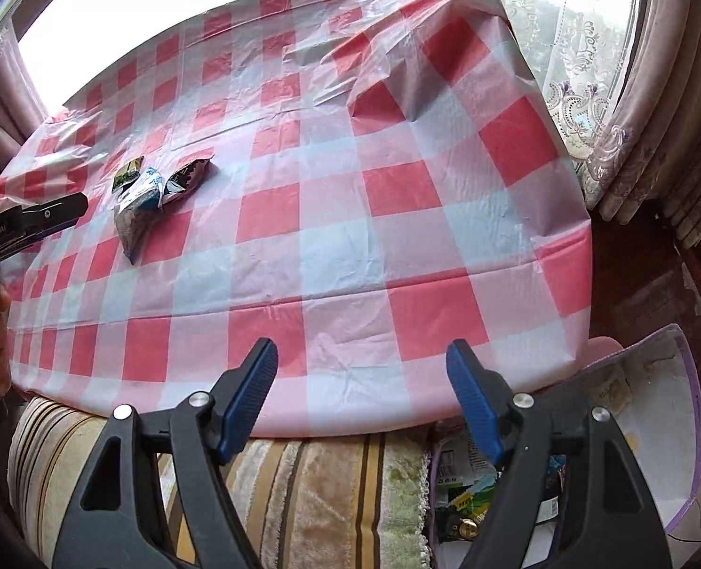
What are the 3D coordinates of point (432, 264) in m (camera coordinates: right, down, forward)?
(0.055, -0.014, 0.192)

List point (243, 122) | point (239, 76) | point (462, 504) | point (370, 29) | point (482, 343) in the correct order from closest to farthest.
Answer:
point (482, 343), point (462, 504), point (370, 29), point (243, 122), point (239, 76)

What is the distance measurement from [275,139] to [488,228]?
235mm

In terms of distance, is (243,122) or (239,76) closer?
(243,122)

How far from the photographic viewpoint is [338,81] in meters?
0.289

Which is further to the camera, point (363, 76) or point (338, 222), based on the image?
point (363, 76)

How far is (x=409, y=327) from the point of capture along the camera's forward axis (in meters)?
0.174

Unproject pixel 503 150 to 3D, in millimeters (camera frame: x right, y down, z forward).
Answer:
(121, -105, 188)

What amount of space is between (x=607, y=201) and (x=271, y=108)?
1.100m

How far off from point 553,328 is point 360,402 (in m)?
0.133

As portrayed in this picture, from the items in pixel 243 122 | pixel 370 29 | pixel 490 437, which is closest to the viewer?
pixel 490 437

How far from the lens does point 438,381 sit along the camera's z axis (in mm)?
155

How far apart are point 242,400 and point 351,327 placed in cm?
10.4

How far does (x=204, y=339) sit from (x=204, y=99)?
1.244 ft

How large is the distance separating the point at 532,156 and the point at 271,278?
21.5cm

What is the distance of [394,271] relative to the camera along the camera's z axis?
0.634ft

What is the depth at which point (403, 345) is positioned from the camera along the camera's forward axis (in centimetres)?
16.9

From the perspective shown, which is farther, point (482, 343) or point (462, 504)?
point (462, 504)

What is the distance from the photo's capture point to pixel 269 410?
0.158 metres

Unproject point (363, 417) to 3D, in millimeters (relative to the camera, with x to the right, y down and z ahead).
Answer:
(7, 75, 150)

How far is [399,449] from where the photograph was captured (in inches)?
6.16

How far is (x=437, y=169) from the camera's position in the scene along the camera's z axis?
0.744 feet

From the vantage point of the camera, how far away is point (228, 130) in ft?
1.014
